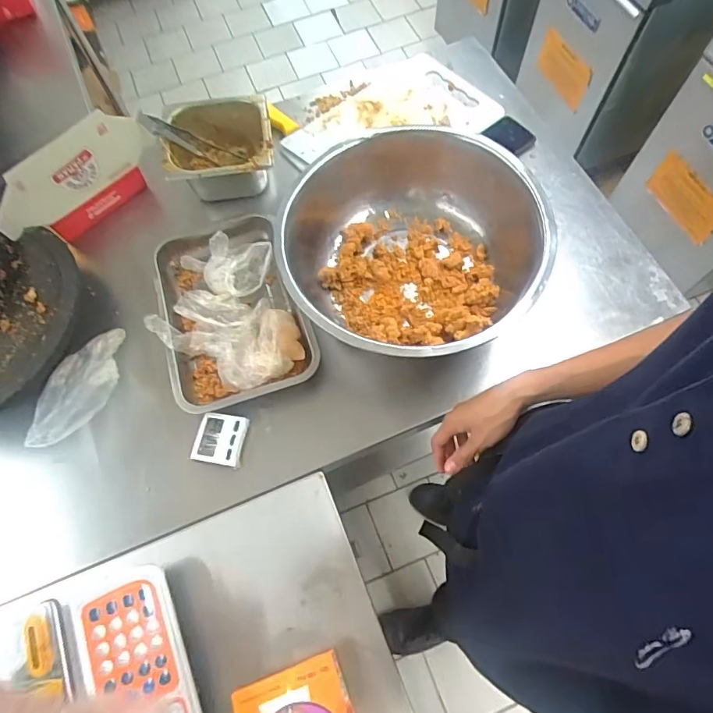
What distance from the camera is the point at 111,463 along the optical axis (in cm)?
68.2

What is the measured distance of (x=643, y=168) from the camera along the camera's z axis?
1.342 metres

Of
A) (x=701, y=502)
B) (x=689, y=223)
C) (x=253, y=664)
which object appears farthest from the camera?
(x=689, y=223)

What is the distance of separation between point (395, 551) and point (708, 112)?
135.5 centimetres

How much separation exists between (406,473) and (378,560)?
0.258 meters

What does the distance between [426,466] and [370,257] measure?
0.837 metres

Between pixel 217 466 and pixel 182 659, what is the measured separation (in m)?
0.221

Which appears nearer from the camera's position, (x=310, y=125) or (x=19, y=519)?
(x=19, y=519)

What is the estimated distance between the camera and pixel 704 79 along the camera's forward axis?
1055mm

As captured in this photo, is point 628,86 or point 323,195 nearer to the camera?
point 323,195

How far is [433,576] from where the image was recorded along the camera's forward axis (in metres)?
1.348

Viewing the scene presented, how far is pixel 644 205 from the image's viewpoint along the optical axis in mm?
1534

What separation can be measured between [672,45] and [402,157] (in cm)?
112.3

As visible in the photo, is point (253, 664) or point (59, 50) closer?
point (253, 664)

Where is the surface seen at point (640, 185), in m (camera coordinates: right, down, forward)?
(0.844, -0.509, 1.406)

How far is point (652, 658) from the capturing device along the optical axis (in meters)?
0.187

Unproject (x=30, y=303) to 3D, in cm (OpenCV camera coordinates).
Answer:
(-49.4, -8.0, 71.6)

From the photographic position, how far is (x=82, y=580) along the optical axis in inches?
23.67

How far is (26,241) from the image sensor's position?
2.462 feet

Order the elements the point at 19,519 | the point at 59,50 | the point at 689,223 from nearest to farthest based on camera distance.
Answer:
1. the point at 19,519
2. the point at 59,50
3. the point at 689,223

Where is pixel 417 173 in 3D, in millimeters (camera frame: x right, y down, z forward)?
(96, -286, 739)

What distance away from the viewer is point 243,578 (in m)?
0.617

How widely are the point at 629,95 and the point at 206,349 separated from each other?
1476 millimetres
